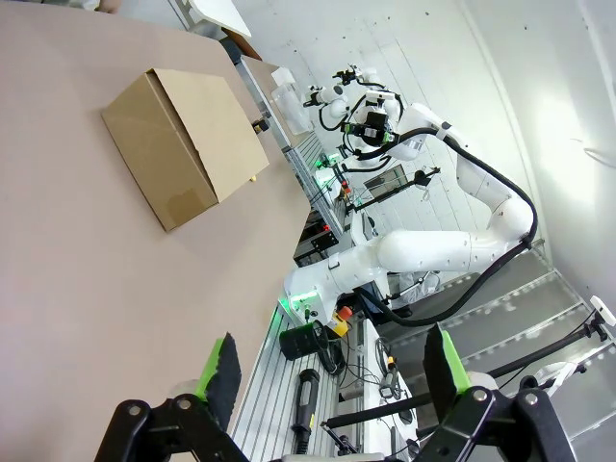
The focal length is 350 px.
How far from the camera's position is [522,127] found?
2.795 metres

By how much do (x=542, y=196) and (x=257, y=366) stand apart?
3.440m

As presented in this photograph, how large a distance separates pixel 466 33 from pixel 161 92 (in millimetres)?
3309

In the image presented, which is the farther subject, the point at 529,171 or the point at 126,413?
the point at 529,171

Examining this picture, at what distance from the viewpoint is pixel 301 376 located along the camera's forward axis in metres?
0.838

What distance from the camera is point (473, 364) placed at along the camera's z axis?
2707 mm

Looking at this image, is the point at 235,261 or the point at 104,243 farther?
the point at 235,261

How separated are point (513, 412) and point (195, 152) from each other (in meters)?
0.385

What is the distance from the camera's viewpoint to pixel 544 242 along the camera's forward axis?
3.315 m

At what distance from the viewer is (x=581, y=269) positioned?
250.1 cm

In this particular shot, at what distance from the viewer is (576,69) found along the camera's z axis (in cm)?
152.7

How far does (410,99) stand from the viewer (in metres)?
3.025

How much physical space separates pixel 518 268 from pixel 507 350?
1166 millimetres

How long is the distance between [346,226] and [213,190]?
1.835m

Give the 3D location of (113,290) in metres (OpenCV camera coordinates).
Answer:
(-0.192, 0.053, 0.303)

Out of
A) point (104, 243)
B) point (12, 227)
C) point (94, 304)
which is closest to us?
point (12, 227)

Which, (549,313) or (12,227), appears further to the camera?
(549,313)

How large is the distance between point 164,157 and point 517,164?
3.606 metres

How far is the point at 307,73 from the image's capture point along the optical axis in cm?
306.8

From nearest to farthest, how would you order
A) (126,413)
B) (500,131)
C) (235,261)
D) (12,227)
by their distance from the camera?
1. (126,413)
2. (12,227)
3. (235,261)
4. (500,131)

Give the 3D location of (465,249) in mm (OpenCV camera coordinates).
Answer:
(391, 33, 810)

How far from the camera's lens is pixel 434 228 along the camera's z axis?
3.516 meters

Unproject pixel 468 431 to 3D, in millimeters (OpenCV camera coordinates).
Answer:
(43, 52, 77)
